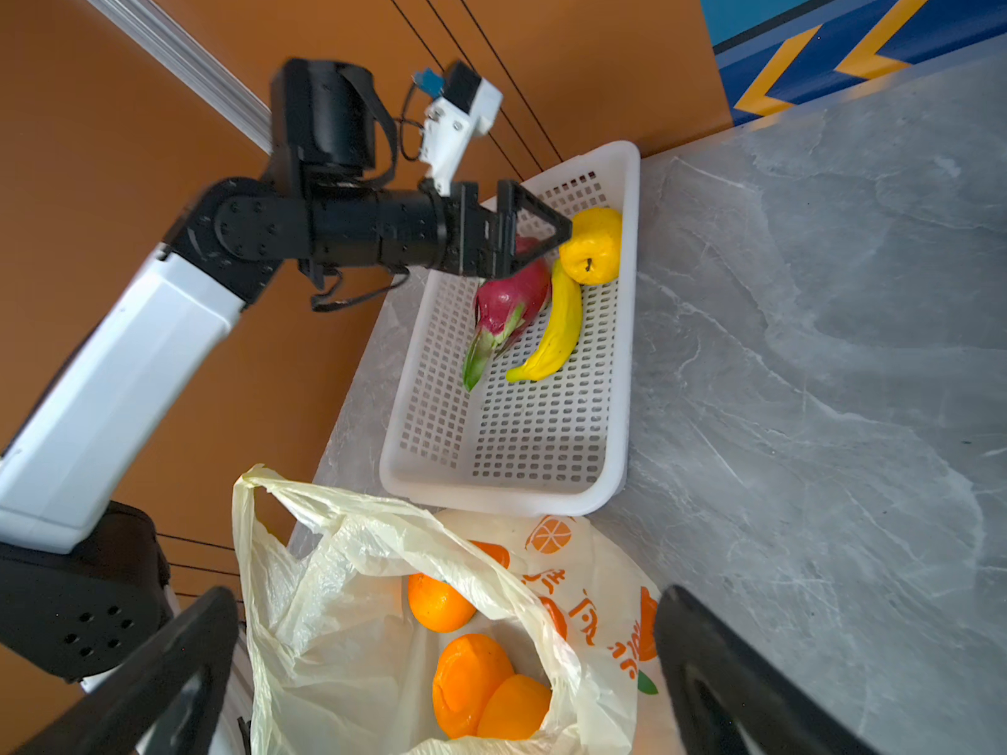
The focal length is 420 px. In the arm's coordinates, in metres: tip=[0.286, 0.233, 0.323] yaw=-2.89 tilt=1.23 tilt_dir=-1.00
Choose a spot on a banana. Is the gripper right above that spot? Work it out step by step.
Banana: at (561, 336)
Spot straight below the gripper: (747, 670)
Offset right in the image ≈ -0.060 m
Offset up in the image ≈ 0.279 m
Image right, in the arm's axes = (cos(yaw), sin(yaw)) = (cos(-2.89), sin(-2.89)) = (-0.969, -0.249)
Image up, in the arm's axes = (-sin(yaw), cos(yaw)) = (0.249, -0.969)
Move = offset right · image right + offset up · image up = -0.060 · (-0.969, -0.249) + 0.279 · (0.249, -0.969) = (0.128, -0.255) m
Goal = tip + move = (0.286, 0.233) + (0.128, -0.255) = (0.414, -0.022) m
Distance to move = √(0.128² + (-0.255)²) = 0.285 m
Lined up (within 0.02 m)? 0.285 ≥ 0.02, so no
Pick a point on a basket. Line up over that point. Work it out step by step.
Basket: at (510, 449)
Spot straight below the gripper: (747, 670)
Offset right in the image ≈ -0.159 m
Offset up in the image ≈ 0.201 m
Image right, in the arm's axes = (cos(yaw), sin(yaw)) = (cos(-2.89), sin(-2.89)) = (-0.969, -0.249)
Image up, in the arm's axes = (-sin(yaw), cos(yaw)) = (0.249, -0.969)
Move = offset right · image right + offset up · image up = -0.159 · (-0.969, -0.249) + 0.201 · (0.249, -0.969) = (0.204, -0.155) m
Goal = tip + move = (0.286, 0.233) + (0.204, -0.155) = (0.490, 0.078) m
Distance to move = √(0.204² + (-0.155)²) = 0.256 m
Lined up already (within 0.02 m)? 0.256 ≥ 0.02, so no
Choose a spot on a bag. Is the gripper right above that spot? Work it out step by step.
Bag: at (342, 651)
Spot straight below the gripper: (747, 670)
Offset right in the image ≈ -0.291 m
Offset up in the image ≈ 0.021 m
Image right, in the arm's axes = (cos(yaw), sin(yaw)) = (cos(-2.89), sin(-2.89)) = (-0.969, -0.249)
Image up, in the arm's axes = (-sin(yaw), cos(yaw)) = (0.249, -0.969)
Move = offset right · image right + offset up · image up = -0.291 · (-0.969, -0.249) + 0.021 · (0.249, -0.969) = (0.287, 0.052) m
Goal = tip + move = (0.286, 0.233) + (0.287, 0.052) = (0.573, 0.285) m
Distance to move = √(0.287² + 0.052²) = 0.292 m
Lined up (within 0.02 m)? 0.292 ≥ 0.02, so no
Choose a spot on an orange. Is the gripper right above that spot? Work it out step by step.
Orange: at (472, 664)
Spot straight below the gripper: (747, 670)
Offset right in the image ≈ -0.193 m
Offset up in the image ≈ 0.009 m
Image right, in the arm's axes = (cos(yaw), sin(yaw)) = (cos(-2.89), sin(-2.89)) = (-0.969, -0.249)
Image up, in the arm's axes = (-sin(yaw), cos(yaw)) = (0.249, -0.969)
Move = offset right · image right + offset up · image up = -0.193 · (-0.969, -0.249) + 0.009 · (0.249, -0.969) = (0.189, 0.039) m
Goal = tip + move = (0.286, 0.233) + (0.189, 0.039) = (0.475, 0.272) m
Distance to move = √(0.189² + 0.039²) = 0.193 m
Lined up (within 0.02 m)? 0.193 ≥ 0.02, so no
